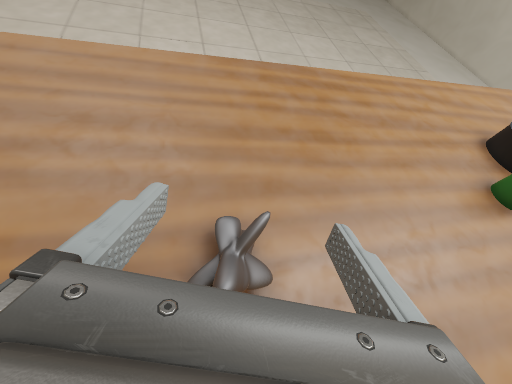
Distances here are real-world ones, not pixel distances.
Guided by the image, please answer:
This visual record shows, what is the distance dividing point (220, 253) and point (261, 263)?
4.1cm

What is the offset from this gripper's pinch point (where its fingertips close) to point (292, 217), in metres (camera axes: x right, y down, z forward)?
(0.046, 0.013, 0.117)

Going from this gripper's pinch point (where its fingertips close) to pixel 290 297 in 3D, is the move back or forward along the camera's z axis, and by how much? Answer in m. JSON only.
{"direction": "forward", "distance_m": 0.067}

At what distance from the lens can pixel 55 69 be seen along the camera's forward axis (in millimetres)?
318

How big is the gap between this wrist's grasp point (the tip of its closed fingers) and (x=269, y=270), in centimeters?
8.6

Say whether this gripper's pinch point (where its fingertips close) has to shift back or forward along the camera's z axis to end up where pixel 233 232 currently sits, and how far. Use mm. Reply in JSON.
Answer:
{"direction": "forward", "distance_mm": 54}

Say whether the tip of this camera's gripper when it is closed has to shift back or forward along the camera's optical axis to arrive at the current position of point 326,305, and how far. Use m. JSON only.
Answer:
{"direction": "forward", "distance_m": 0.070}

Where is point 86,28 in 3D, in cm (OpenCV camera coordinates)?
(-130.0, -125.4, 174.5)

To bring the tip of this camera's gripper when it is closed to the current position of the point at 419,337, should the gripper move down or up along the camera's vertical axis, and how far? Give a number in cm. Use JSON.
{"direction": "down", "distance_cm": 2.4}

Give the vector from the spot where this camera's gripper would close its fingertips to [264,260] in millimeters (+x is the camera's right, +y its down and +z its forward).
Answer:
(12, 53, 81)

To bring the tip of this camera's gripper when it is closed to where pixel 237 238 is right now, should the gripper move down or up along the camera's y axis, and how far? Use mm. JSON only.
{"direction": "down", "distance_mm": 25}

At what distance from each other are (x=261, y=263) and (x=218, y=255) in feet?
0.134

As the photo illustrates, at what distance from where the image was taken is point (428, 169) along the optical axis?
0.378m

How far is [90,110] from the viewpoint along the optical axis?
0.957 ft

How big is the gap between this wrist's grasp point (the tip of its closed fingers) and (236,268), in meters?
0.053

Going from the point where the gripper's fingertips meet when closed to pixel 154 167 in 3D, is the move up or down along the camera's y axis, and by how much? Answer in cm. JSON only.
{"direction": "up", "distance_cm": 4.5}

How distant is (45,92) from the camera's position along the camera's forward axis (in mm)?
292

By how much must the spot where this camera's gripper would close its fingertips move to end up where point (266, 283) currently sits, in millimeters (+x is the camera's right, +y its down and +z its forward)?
(12, 65, 53)

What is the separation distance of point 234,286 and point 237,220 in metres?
0.064

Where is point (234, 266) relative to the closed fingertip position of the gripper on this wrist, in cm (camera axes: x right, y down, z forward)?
(-1.4, 4.2, 2.8)
